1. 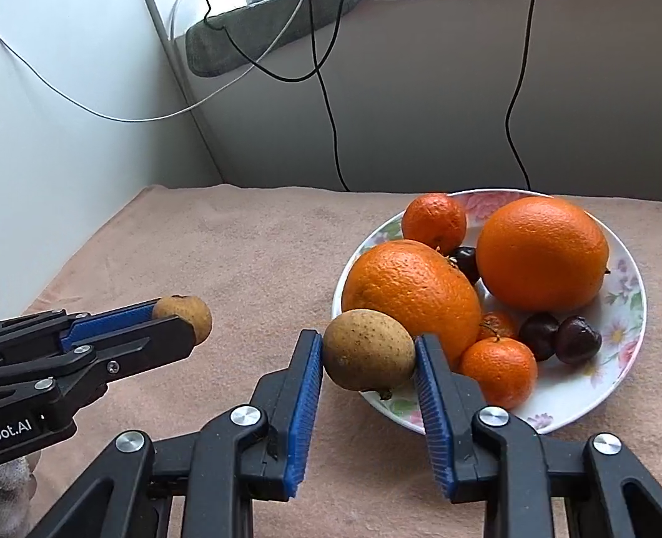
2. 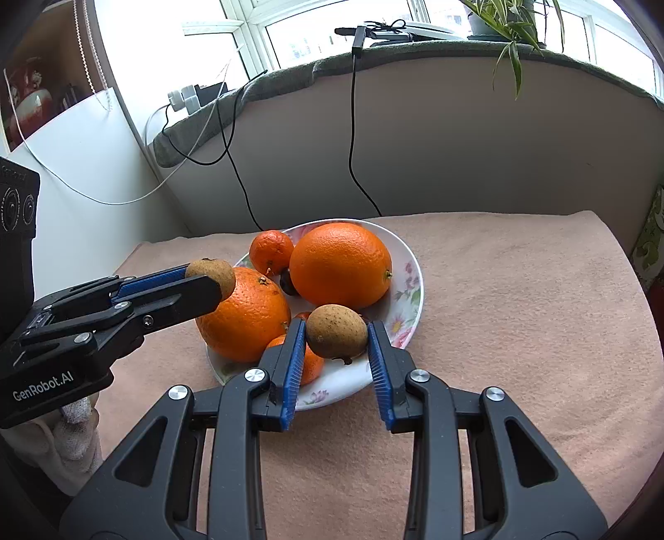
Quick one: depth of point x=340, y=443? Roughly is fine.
The depth is 5 inches.

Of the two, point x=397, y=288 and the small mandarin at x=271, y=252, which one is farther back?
My answer is the small mandarin at x=271, y=252.

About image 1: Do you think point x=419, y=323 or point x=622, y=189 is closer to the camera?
point x=419, y=323

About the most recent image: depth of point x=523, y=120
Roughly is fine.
The camera is 10 inches from point x=523, y=120.

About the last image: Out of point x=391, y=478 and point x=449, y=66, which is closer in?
Closer: point x=391, y=478

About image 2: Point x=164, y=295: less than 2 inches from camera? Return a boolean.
False

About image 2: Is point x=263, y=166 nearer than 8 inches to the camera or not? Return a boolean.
False

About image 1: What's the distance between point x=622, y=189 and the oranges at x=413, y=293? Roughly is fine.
The distance is about 15 inches.

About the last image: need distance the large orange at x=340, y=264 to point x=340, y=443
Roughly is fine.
About 5 inches apart.

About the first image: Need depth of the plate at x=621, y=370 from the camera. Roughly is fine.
It's about 5 inches away.

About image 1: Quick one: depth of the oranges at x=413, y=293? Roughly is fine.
Roughly 6 inches.

